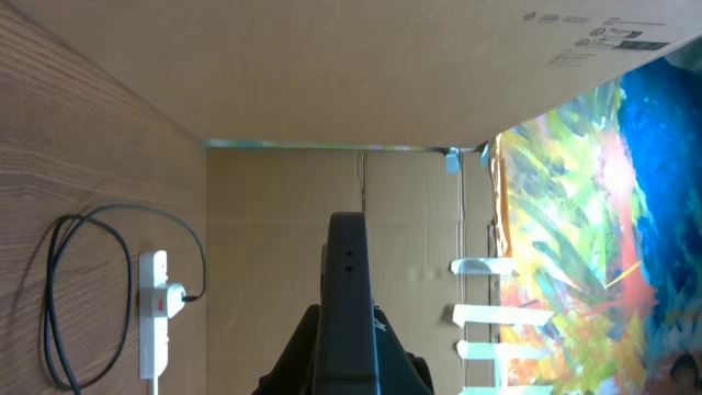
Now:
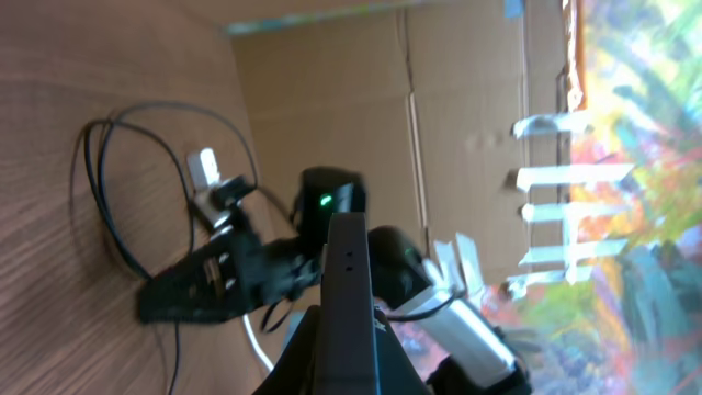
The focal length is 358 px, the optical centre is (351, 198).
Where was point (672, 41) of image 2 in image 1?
[574, 211]
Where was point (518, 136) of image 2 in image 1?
[454, 274]
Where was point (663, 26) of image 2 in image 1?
[566, 199]
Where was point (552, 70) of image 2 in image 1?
[483, 220]
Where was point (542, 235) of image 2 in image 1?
[476, 374]
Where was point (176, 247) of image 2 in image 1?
[103, 350]
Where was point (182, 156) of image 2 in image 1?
[136, 255]
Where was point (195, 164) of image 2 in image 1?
[146, 263]
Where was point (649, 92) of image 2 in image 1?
[560, 249]
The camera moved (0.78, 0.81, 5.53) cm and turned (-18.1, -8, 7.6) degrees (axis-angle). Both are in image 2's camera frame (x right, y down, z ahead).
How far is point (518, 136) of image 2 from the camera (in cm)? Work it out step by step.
Match in image 1: (454, 274)
Lens distortion: small
With the camera's turn undone = (454, 274) rotated by (18.1, 8, -7.6) degrees = (512, 142)
Disparity in x = 512 - 518 = -6 px, too small to triangulate
Estimated depth ≈ 96.7 cm
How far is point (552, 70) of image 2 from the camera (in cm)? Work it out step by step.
Match in image 1: (483, 220)
Lens distortion: small
With the camera's turn undone = (483, 220) rotated by (18.1, 8, -7.6) degrees = (544, 79)
Disparity in y = 79 - 70 = 9 px, too small to triangulate
Estimated depth ≈ 92.0 cm
